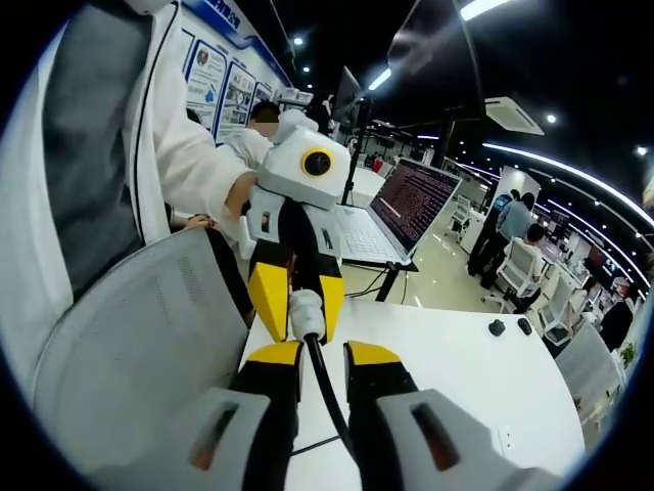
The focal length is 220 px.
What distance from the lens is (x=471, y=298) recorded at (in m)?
2.254

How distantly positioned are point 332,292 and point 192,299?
0.778 ft

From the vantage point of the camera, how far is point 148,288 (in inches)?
7.70

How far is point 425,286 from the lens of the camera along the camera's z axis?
2.280 m

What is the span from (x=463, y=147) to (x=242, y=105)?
5.245m

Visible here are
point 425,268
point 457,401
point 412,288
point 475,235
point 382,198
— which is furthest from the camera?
point 475,235

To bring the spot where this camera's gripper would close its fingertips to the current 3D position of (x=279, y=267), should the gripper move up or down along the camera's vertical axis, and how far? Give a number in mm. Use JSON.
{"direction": "up", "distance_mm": 48}

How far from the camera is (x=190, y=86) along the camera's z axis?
46.11 inches

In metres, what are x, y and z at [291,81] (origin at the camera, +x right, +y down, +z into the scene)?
(-0.734, -3.453, 3.477)

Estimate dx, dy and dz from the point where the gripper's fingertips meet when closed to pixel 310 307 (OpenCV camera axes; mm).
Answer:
(-14, -24, 4)

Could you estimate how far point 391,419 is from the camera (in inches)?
1.73

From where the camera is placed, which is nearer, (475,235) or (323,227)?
(323,227)

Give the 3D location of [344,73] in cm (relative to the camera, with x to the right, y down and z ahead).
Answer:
(10.3, -100.1, 94.1)

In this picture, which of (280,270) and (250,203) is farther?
(250,203)

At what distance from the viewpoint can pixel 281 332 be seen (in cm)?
12.2

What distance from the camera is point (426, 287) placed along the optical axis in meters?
2.272

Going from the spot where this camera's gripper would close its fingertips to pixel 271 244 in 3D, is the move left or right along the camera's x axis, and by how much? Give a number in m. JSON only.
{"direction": "left", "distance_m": 0.044}

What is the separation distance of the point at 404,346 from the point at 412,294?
5.911 feet

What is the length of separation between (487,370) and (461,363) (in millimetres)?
109

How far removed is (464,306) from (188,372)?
8.620ft

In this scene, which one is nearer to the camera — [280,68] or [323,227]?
[323,227]

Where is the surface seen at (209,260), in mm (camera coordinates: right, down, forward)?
(-193, 22, 318)

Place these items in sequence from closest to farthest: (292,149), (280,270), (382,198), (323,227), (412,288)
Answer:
(280,270), (292,149), (323,227), (382,198), (412,288)

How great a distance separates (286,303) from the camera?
133 mm

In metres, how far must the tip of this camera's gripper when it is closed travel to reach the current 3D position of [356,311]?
0.432

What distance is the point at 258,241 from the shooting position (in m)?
0.149

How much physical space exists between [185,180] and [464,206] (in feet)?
15.715
